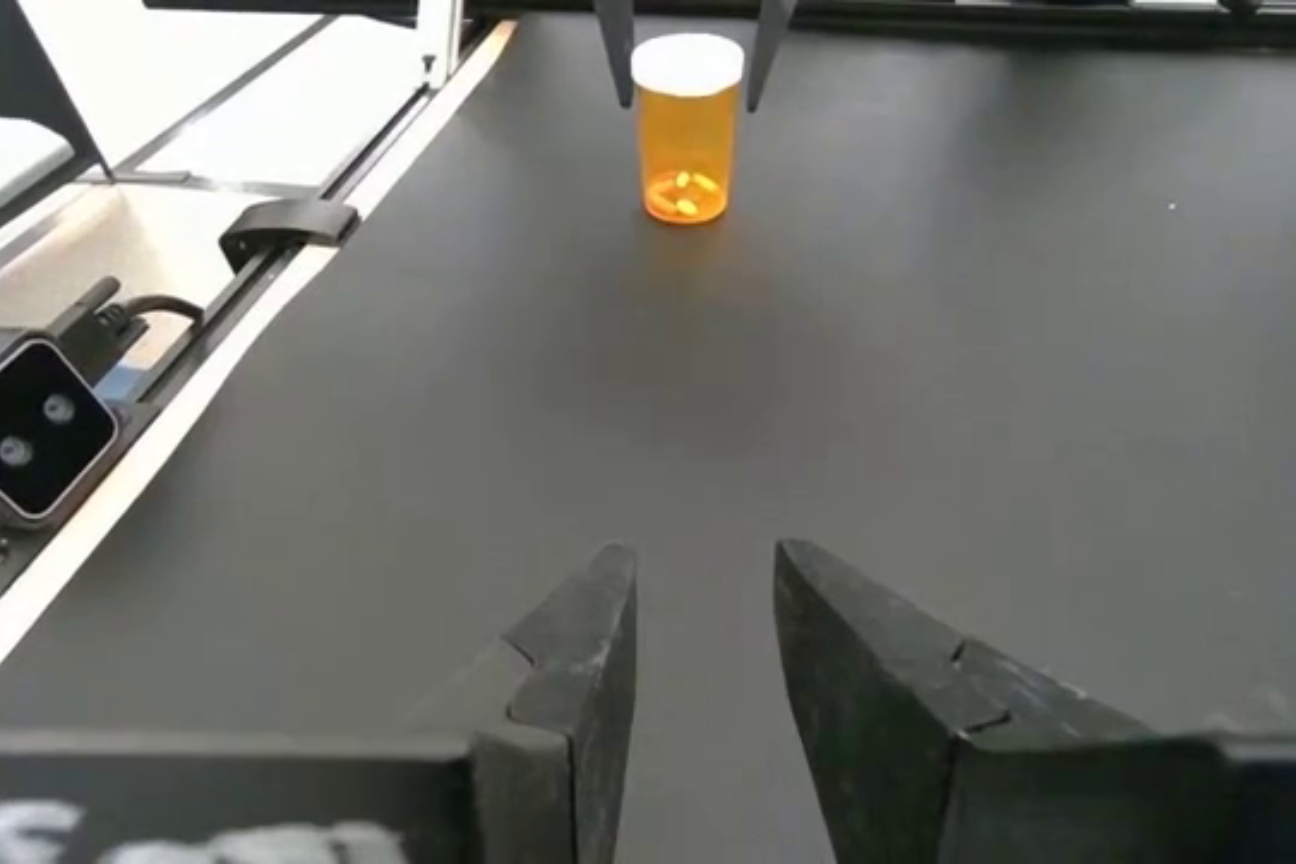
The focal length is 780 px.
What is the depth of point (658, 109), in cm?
31.1
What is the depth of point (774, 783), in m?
0.184
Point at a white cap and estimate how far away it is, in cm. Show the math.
Pixel: (687, 63)
Endpoints: (632, 66), (742, 66)
Apparent size = 742 - 632 = 110 px
Real size ≈ 4.4 cm
Depth = focal length · real size / apparent size = 780 · 4.4 / 110 = 31.2 cm
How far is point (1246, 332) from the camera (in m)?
0.283
